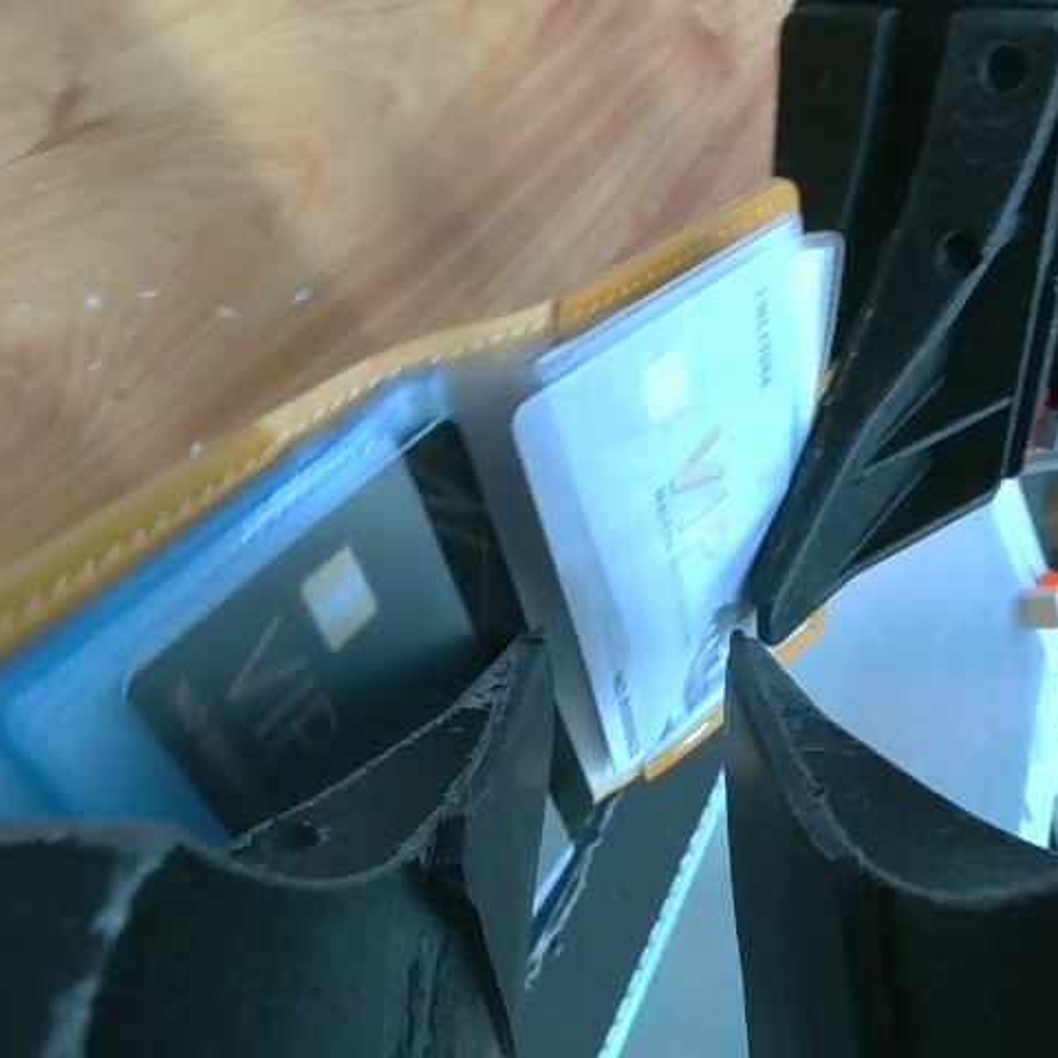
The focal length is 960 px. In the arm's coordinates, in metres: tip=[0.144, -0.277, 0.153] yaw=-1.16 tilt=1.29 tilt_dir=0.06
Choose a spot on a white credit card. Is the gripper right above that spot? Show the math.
White credit card: pixel (666, 486)
Going straight down, the gripper lands at: (586, 654)
Error right in the picture ~ 0.003 m
Error up in the picture ~ 0.028 m
Picture right, in the arm's axes = (cos(yaw), sin(yaw)) = (cos(-1.16), sin(-1.16)) = (0.399, -0.917)
Picture up, in the arm's axes = (-sin(yaw), cos(yaw)) = (0.917, 0.399)
Move = error right * picture right + error up * picture up = 0.003 * (0.399, -0.917) + 0.028 * (0.917, 0.399) = (0.027, 0.008) m
Goal = tip + move = (0.144, -0.277) + (0.027, 0.008) = (0.171, -0.269) m
Distance to move = sqrt(0.027**2 + 0.008**2) = 0.028 m
Lined up (within 0.02 m)? 0.028 >= 0.02, so no
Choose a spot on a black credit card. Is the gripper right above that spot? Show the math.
Black credit card: pixel (303, 651)
Going straight down, the gripper lands at: (586, 654)
Error right in the picture ~ -0.050 m
Error up in the picture ~ -0.004 m
Picture right, in the arm's axes = (cos(yaw), sin(yaw)) = (cos(-1.16), sin(-1.16)) = (0.399, -0.917)
Picture up, in the arm's axes = (-sin(yaw), cos(yaw)) = (0.917, 0.399)
Move = error right * picture right + error up * picture up = -0.050 * (0.399, -0.917) + (-0.004) * (0.917, 0.399) = (-0.024, 0.044) m
Goal = tip + move = (0.144, -0.277) + (-0.024, 0.044) = (0.120, -0.233) m
Distance to move = sqrt((-0.024)**2 + 0.044**2) = 0.050 m
Lined up (within 0.02 m)? 0.050 >= 0.02, so no
